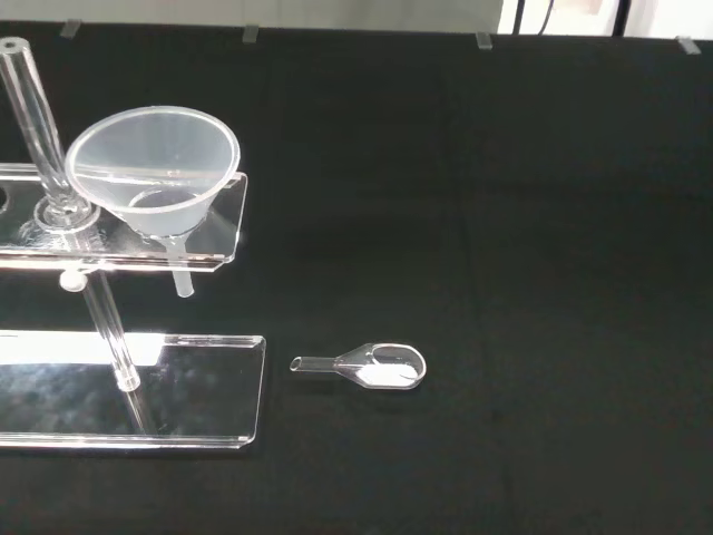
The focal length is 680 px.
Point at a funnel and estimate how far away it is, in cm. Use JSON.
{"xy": [154, 164], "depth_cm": 39.8}
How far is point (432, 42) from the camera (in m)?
0.917
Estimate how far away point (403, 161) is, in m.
0.736
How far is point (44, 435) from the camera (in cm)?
49.4
